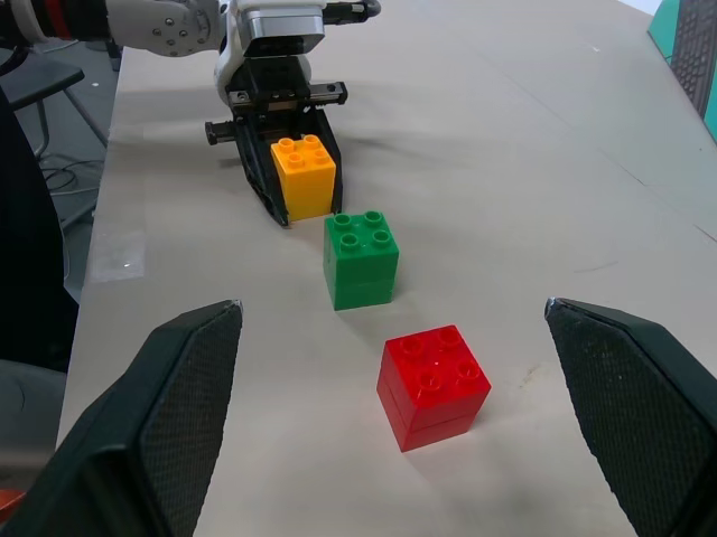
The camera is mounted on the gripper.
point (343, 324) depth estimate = 21.5 cm
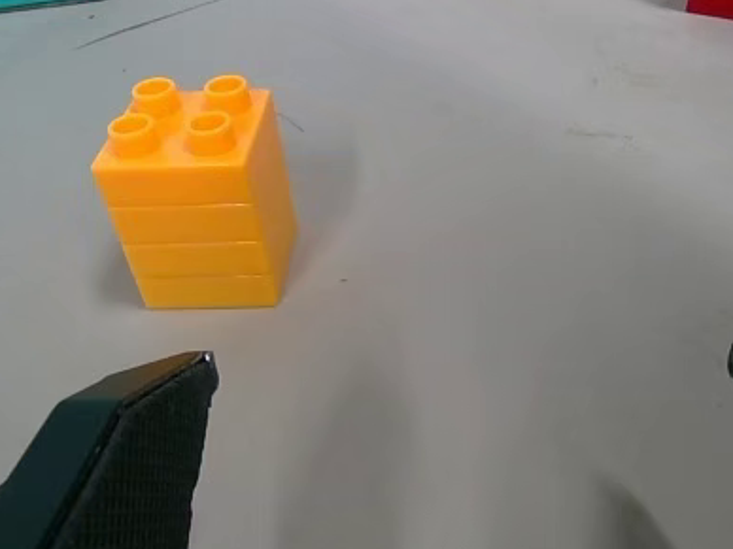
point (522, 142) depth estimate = 21.8 cm
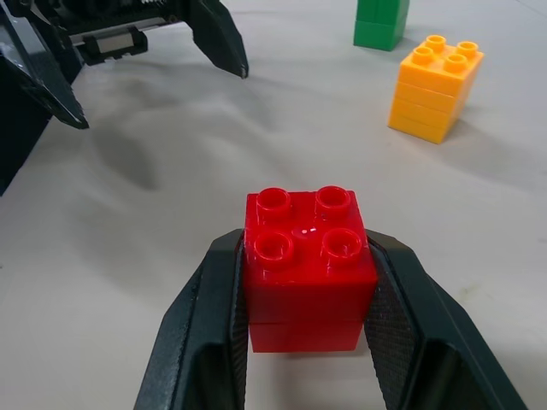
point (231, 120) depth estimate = 19.5 cm
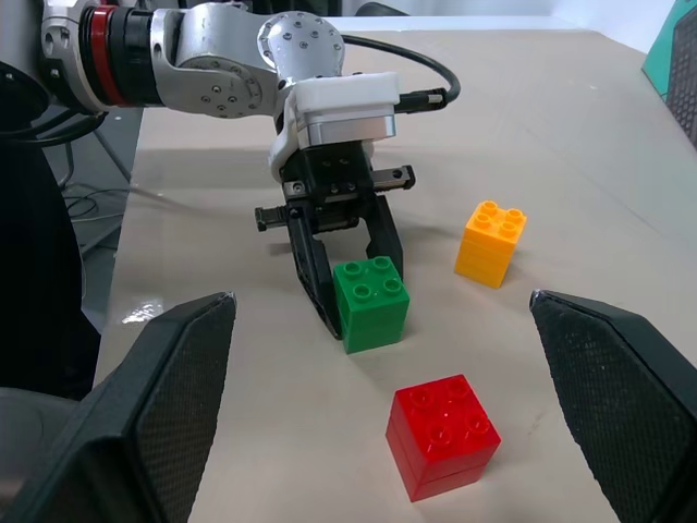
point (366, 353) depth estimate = 22.1 cm
